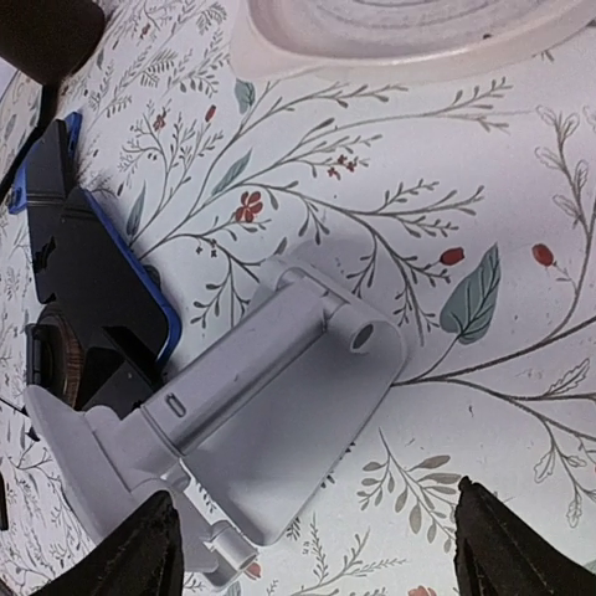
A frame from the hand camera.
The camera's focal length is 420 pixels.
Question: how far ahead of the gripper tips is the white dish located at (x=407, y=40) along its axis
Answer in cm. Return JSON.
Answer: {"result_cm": 10.8}

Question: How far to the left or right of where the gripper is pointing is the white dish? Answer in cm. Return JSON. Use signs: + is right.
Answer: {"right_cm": 3.7}

